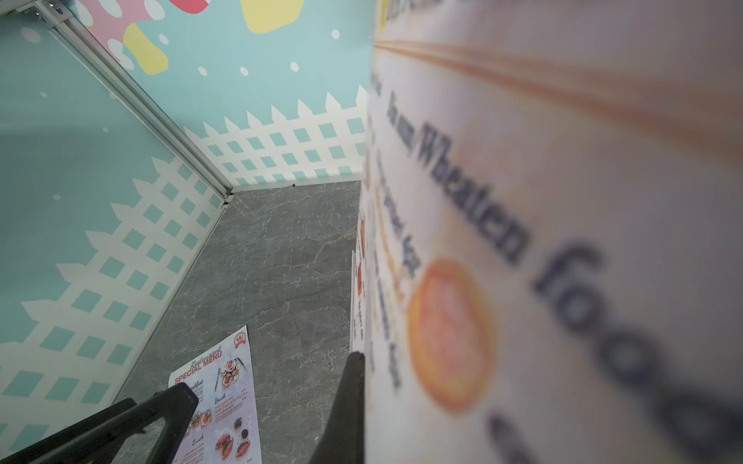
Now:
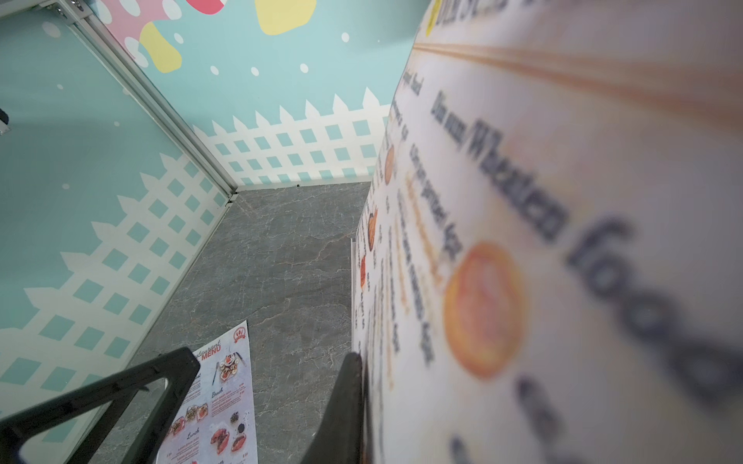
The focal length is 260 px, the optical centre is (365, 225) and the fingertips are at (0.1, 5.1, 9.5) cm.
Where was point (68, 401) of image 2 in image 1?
[60, 460]
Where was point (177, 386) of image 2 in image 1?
[175, 425]
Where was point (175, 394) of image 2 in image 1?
[172, 435]
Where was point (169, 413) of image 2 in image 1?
[167, 453]
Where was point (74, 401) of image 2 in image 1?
[66, 460]
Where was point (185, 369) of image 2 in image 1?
[182, 406]
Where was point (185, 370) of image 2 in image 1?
[183, 407]
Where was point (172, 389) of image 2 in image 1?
[169, 429]
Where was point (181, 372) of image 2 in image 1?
[179, 409]
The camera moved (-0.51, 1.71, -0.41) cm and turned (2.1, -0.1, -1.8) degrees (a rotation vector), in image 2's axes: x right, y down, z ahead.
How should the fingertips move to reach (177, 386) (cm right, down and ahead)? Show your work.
Same point in image 1: (175, 425)
Lens distortion: small, but non-square pixels can throw off triangulation
Estimated depth ≈ 13.7 cm
Right of the camera ≈ -9.9 cm
Down from the camera ≈ 8.0 cm
From the fingertips = (right, down, depth) - fingertips = (-9.9, 8.0, 13.7) - (0.1, 5.1, 9.5) = (-10.0, 2.9, 4.2) cm
Between the fingers? no
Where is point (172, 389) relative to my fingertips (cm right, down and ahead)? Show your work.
Same point in image 1: (169, 429)
Lens distortion: small, but non-square pixels can throw off triangulation
Estimated depth ≈ 13.4 cm
Right of the camera ≈ -10.0 cm
Down from the camera ≈ 7.9 cm
From the fingertips = (right, down, depth) - fingertips = (-10.0, 7.9, 13.4) - (0.1, 5.1, 9.5) = (-10.1, 2.8, 3.9) cm
Between the fingers? no
